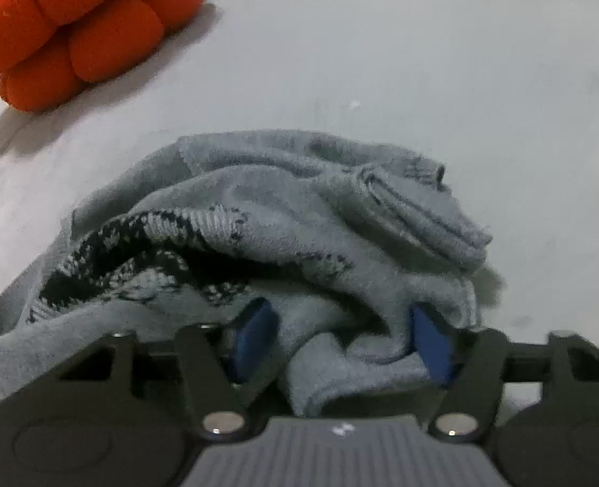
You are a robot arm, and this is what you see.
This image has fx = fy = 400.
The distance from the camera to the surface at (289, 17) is 15.3 in.
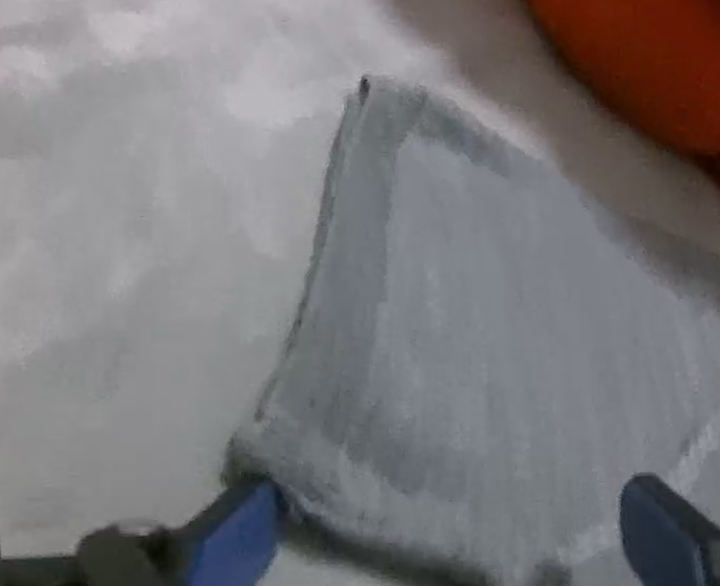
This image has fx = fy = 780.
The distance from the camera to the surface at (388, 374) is 7.0 in.
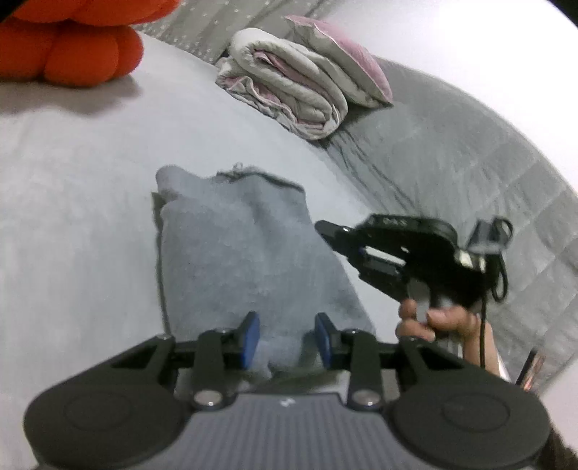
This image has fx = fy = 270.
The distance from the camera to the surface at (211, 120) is 17.2 in.
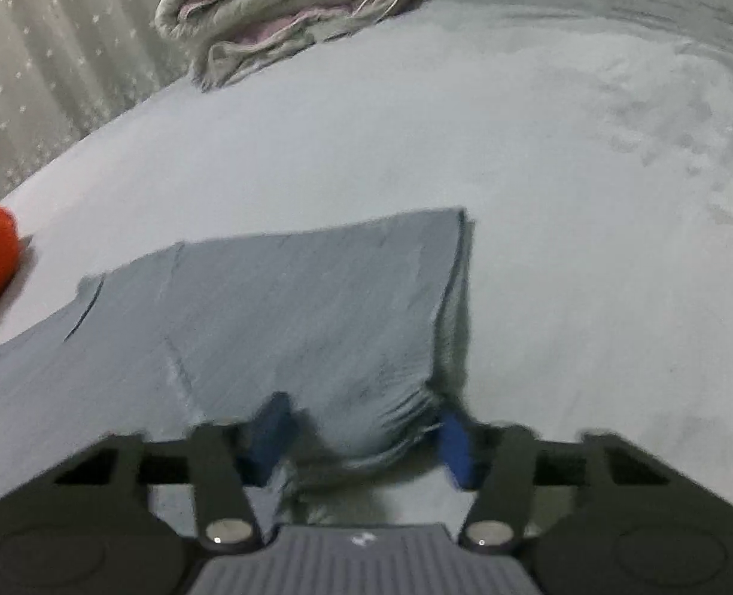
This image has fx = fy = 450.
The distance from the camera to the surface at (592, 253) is 6.7 in.
